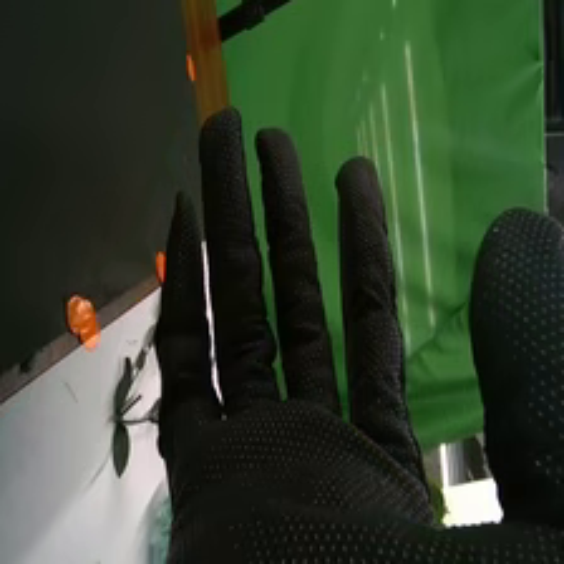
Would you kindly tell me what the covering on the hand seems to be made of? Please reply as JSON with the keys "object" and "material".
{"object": "hand covering", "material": "fabric with small raised grip dots"}
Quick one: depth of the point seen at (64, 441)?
About 0.15m.
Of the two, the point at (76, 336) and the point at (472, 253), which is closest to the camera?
The point at (76, 336).
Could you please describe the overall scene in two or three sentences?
A dark hand with several long fingers reaches across the view, in front of a large, bright backdrop and a dark panel. Small bright pieces sit along the panel's edge, and a pale surface with a leaf design is visible at the lower left.
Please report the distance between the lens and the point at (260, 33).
About 1.27m.
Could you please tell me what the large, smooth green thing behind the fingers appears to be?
It appears to be a green sheet or screen used as a backdrop.
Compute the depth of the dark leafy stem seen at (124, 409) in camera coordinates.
About 0.19m.
